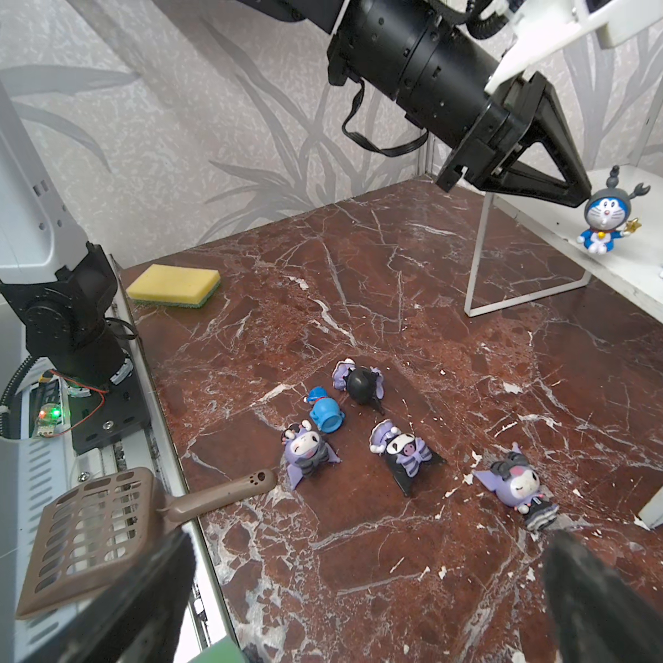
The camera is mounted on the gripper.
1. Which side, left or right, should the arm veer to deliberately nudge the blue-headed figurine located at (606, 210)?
right
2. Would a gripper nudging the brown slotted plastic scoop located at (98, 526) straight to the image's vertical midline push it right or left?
right
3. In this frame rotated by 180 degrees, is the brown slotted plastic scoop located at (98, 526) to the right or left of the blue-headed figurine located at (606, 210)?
right
